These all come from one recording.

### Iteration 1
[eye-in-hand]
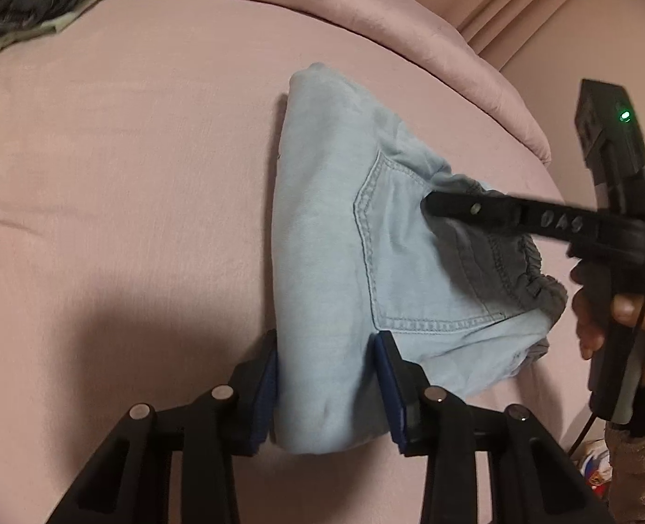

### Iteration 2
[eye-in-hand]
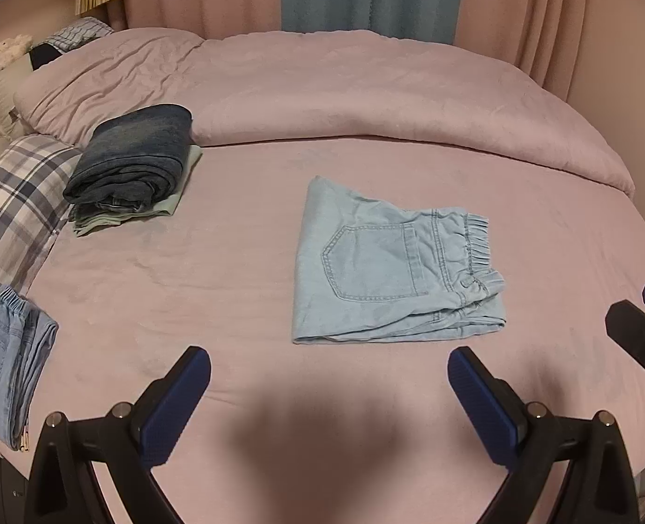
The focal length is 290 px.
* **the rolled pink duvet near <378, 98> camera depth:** 47.2 centimetres
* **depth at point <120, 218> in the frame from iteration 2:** 38.5 centimetres
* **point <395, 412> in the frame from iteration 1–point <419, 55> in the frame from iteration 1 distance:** 59.9 centimetres
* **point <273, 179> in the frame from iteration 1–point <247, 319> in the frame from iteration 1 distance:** 8.2 centimetres
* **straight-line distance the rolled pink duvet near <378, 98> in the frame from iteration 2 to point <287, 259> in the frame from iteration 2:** 36.2 centimetres
